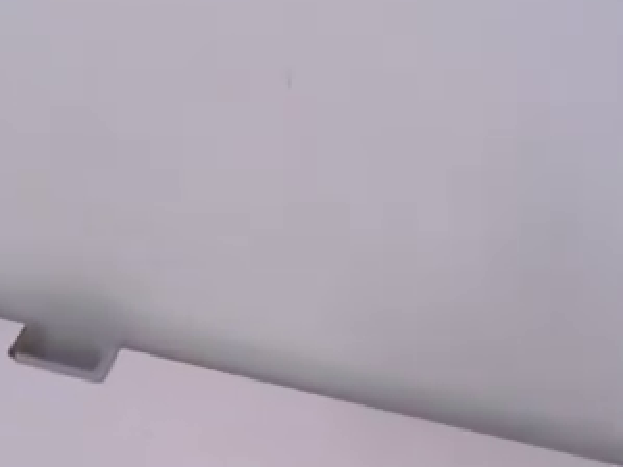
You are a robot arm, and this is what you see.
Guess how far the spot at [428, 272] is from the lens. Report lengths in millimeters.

It's about 472 millimeters away.

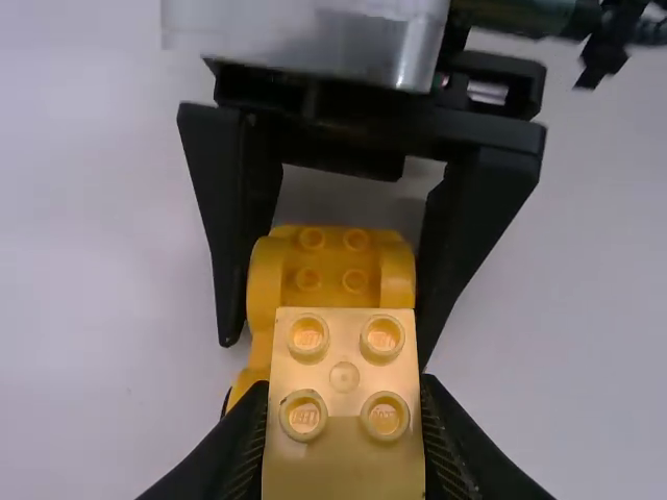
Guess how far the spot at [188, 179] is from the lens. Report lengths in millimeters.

It's about 189 millimeters away.

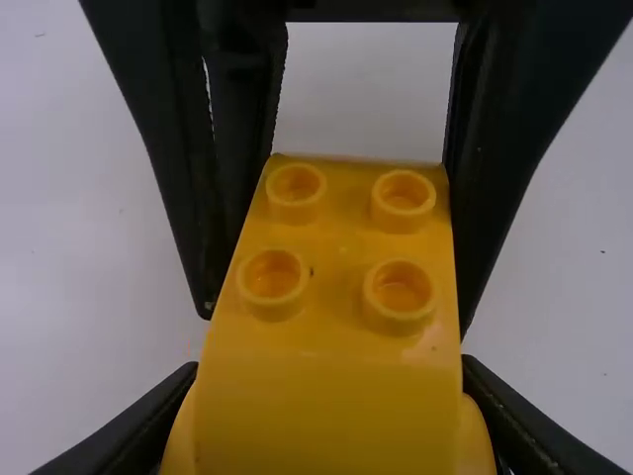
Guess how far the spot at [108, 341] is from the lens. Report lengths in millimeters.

It's about 112 millimeters away.

